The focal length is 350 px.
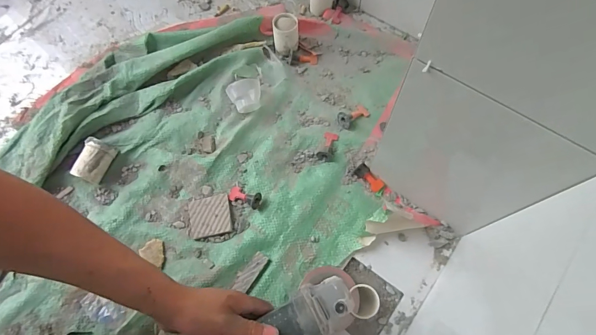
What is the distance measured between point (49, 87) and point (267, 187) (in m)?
0.545

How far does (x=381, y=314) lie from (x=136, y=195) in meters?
0.473

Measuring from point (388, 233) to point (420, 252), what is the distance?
0.059 metres

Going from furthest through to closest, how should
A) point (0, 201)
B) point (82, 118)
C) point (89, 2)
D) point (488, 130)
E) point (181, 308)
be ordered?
point (89, 2), point (82, 118), point (488, 130), point (181, 308), point (0, 201)

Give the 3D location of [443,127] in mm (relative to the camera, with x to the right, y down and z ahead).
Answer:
(245, -68, 593)

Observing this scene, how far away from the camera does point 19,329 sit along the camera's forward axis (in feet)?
1.915

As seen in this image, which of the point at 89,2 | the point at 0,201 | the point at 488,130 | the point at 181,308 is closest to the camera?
the point at 0,201

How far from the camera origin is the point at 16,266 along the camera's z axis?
0.360 metres

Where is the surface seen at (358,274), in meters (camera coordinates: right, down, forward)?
(0.101, 0.180, 0.594)

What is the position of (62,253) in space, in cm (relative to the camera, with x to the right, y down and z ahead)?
(-24.2, 8.8, 36.3)

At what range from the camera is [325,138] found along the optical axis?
0.669 m

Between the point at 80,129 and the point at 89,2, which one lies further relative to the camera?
the point at 89,2

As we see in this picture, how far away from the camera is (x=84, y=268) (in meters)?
0.378

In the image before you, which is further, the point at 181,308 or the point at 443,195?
the point at 443,195

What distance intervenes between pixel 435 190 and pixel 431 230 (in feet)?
0.225

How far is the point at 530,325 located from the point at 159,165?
68.4cm

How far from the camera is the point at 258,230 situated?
2.003 ft

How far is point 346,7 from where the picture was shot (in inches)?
31.41

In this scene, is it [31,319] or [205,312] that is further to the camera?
[31,319]

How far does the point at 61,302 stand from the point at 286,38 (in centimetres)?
62.5

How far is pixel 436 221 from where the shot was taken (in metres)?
0.603

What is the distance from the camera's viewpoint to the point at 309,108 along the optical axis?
70.2cm

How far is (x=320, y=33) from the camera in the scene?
2.498 ft
